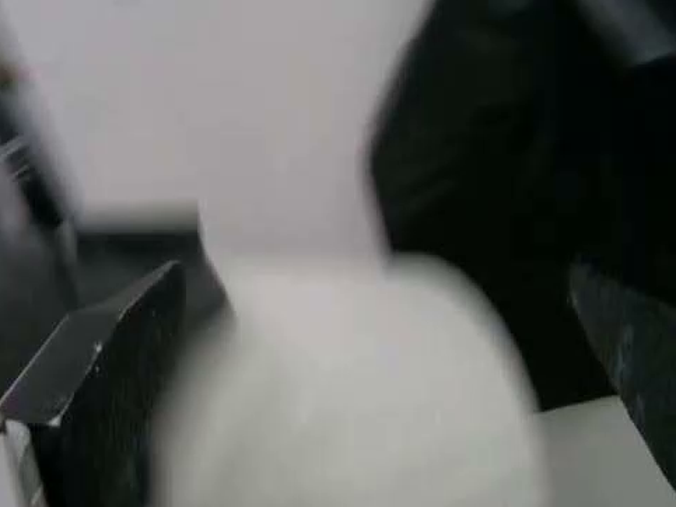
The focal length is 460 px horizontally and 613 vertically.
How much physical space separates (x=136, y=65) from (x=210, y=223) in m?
0.190

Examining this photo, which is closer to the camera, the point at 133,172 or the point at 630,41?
the point at 630,41

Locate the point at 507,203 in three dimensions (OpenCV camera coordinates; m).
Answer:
(0.146, -0.032, 0.398)

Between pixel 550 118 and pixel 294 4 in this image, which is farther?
pixel 294 4

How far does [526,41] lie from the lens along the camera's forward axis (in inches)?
13.90

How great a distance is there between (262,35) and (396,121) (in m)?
0.192

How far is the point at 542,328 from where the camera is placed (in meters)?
0.427

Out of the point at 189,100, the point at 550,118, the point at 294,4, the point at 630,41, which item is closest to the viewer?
the point at 630,41

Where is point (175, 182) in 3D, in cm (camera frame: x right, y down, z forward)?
(-24.1, -7.7, 66.9)

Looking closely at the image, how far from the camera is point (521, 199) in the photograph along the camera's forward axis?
392mm

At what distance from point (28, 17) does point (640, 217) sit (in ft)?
2.725

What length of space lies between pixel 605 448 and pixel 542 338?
14.1cm

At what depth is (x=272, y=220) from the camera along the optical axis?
0.601 metres

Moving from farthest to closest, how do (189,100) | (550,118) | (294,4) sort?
(189,100) > (294,4) > (550,118)

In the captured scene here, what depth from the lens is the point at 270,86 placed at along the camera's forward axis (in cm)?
53.0

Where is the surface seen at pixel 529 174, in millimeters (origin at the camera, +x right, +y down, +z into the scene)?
(159, -49, 382)

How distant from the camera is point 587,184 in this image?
0.364 metres

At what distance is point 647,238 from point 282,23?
37.6 centimetres

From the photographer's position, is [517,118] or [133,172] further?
[133,172]

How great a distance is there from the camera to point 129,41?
2.014 ft

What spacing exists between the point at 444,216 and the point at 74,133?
0.639 metres

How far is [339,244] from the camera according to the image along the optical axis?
1.841ft

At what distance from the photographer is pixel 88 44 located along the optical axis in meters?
0.653
